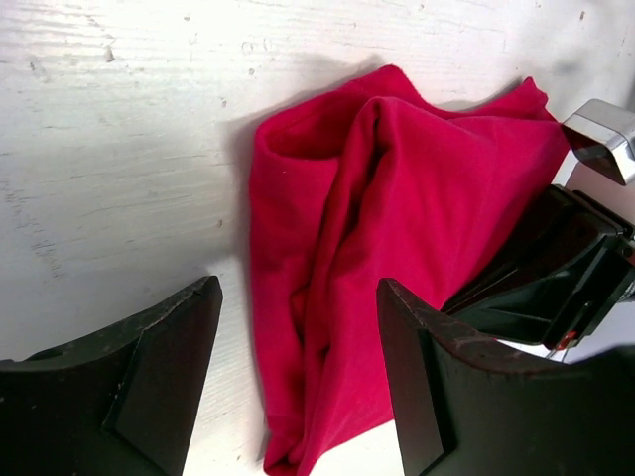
Prompt: Pixel (282, 237) to pixel (186, 343), how far, in mm? No need to be exact. Answer in a sentence.
Response: The segment joining pixel (282, 237) and pixel (186, 343) has a length of 54 mm.

Prompt: camera distance: pixel (381, 367) less than pixel (17, 269)? Reply YES or NO.
Response: NO.

Prompt: distance camera pixel (474, 99)
Measure in mm. No need to be exact. Tell me briefly.
Response: The camera is separated from pixel (474, 99) by 217 mm.

Prompt: Is pixel (324, 153) located more distant from the camera compared to pixel (283, 409)? Reply YES or NO.
Response: NO.

Prompt: Is pixel (282, 237) in excess of 80 mm from the lens? Reply YES or NO.
Response: YES.

Prompt: Please report the distance between the lens and pixel (186, 343). Measure in mm. No need to be exact. Tell me briefly.
Response: Pixel (186, 343) sits 113 mm from the camera.

